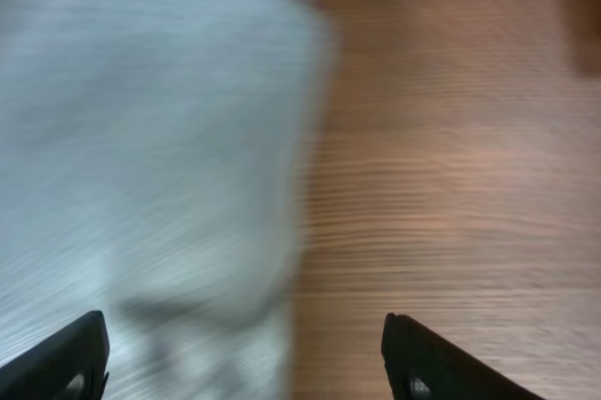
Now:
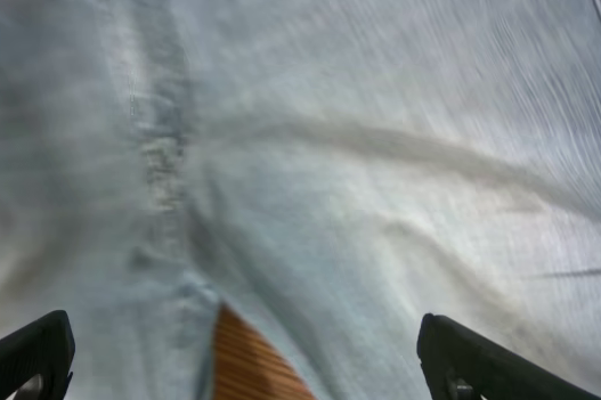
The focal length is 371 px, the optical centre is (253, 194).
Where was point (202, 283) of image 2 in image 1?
out of view
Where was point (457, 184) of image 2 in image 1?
[182, 252]
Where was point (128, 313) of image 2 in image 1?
out of view
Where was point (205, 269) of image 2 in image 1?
out of view
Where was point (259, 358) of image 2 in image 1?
out of view
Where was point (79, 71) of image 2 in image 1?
out of view
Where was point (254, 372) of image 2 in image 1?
out of view
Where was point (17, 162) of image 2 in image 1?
out of view
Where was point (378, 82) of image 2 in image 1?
[53, 178]
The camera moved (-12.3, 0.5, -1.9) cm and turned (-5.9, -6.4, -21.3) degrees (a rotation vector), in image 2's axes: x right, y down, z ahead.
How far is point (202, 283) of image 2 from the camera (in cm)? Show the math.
Same point in image 1: out of view, so can't triangulate
Estimated depth ≈ 23.7 cm
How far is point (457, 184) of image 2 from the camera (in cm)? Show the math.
Same point in image 1: (182, 252)
Lens distortion: small
With the camera's turn undone = (182, 252) rotated by (5.9, 6.4, 21.3) degrees = (215, 192)
Shift in x = 215 - 457 = -242 px
Pixels from centre = 215 - 253 = -38 px
Depth = (focal length × move right - pixels from centre × move ahead) / shift = (371 × (-12.3) - (-38) × (-1.9)) / (-242) = (-4563.3 - 72.2) / (-242) = -4635.5 / (-242) = 19.2 cm
